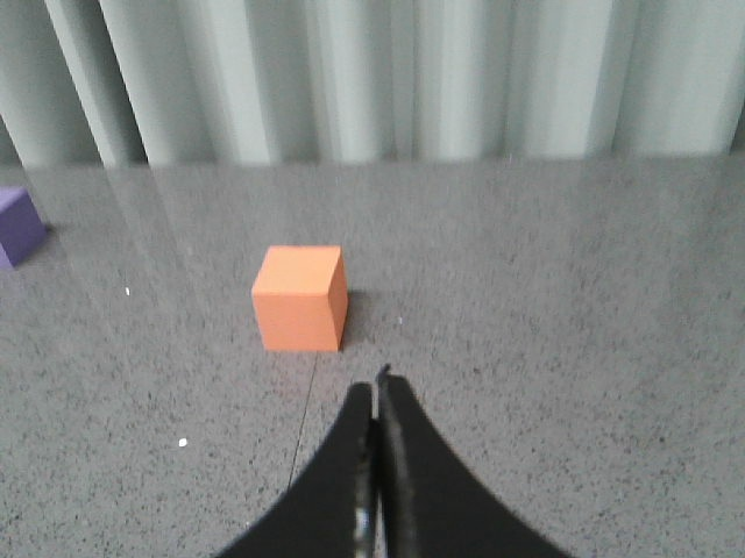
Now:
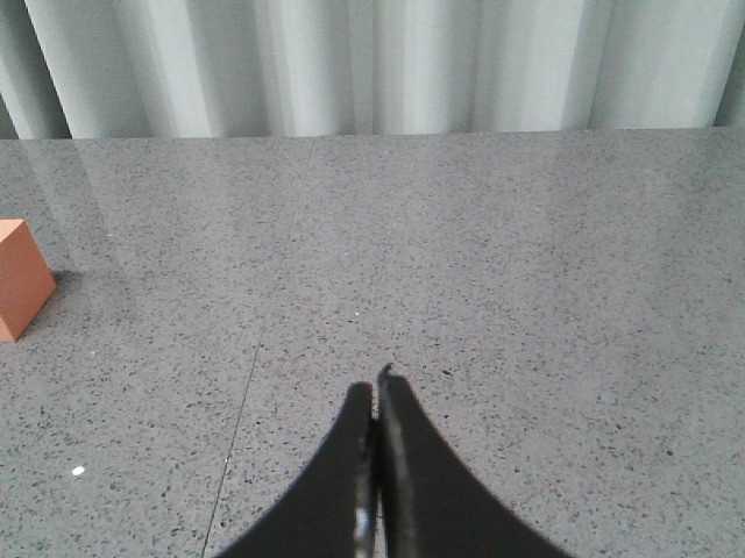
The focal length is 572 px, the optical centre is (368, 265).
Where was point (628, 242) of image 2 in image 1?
[639, 260]
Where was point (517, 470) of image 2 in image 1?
[534, 450]
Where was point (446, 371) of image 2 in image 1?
[476, 369]
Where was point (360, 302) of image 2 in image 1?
[403, 310]
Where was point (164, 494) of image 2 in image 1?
[251, 461]
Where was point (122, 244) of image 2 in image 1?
[201, 258]
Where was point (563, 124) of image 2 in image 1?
[588, 151]
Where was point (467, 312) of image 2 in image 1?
[495, 320]
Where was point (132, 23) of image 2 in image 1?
[203, 65]
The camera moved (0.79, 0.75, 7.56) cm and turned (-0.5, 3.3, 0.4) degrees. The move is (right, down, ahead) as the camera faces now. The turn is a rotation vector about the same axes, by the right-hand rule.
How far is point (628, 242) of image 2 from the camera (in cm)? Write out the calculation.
Same point in image 1: (639, 260)
Lens distortion: small
Without the rotation = (639, 260) rotated by (0.5, -3.3, -0.4) degrees = (600, 253)
Disparity in x = 600 − 628 = -28 px
Pixels from centre = 600 − 368 = 232 px
Depth = (focal length × move right − pixels from centre × move ahead) ÷ disparity = (572 × 0.79 − 232 × 7.56) ÷ (-28) = (451.88 − 1753.92) ÷ (-28) = -1302.04 ÷ (-28) = 46.5 cm
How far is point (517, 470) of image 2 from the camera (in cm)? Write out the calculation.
Same point in image 1: (534, 450)
Lens distortion: small
Without the rotation = (534, 450) rotated by (0.5, -3.3, -0.4) degrees = (500, 441)
Disparity in y = 441 − 470 = -29 px
Pixels from centre = 441 − 265 = 176 px
Depth = (focal length × move down − pixels from centre × move ahead) ÷ disparity = (572 × 0.75 − 176 × 7.56) ÷ (-29) = (429 − 1330.56) ÷ (-29) = -901.56 ÷ (-29) = 31.1 cm
